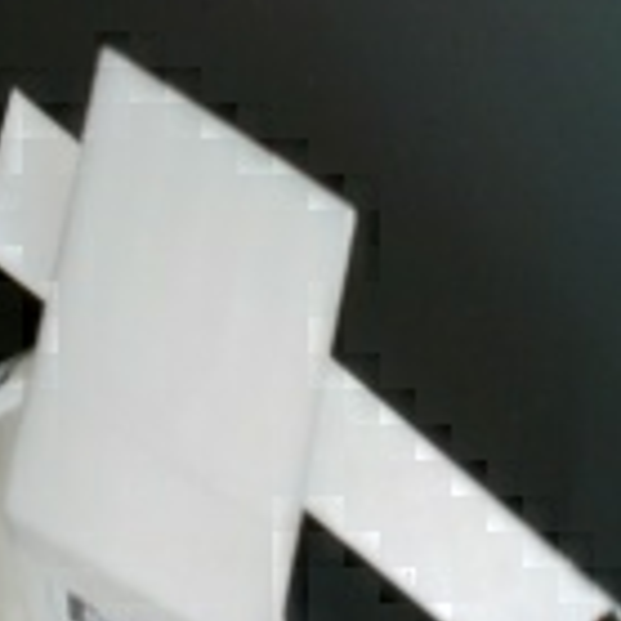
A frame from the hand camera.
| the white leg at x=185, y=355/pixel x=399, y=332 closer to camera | The white leg at x=185, y=355. |
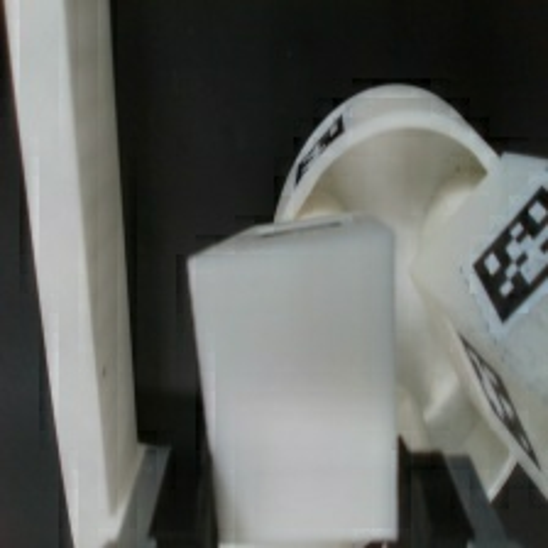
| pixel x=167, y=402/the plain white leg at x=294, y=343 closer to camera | The plain white leg at x=294, y=343. |
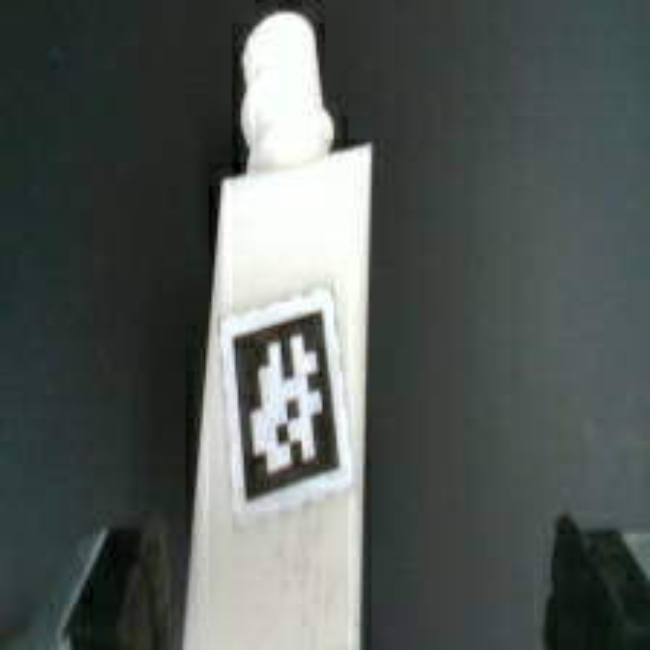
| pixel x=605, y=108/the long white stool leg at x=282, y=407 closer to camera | The long white stool leg at x=282, y=407. |
